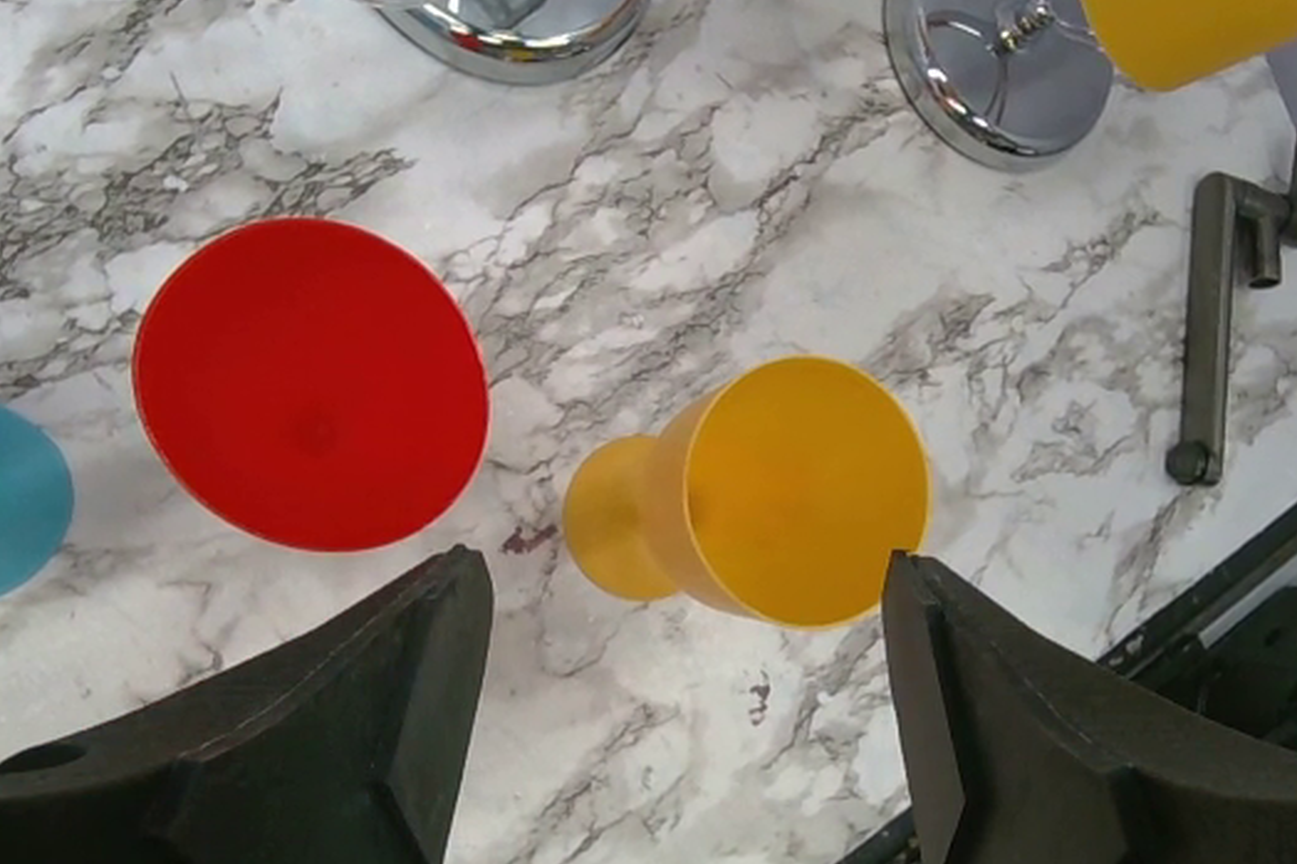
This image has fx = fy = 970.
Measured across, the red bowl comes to eighty-five millimetres.
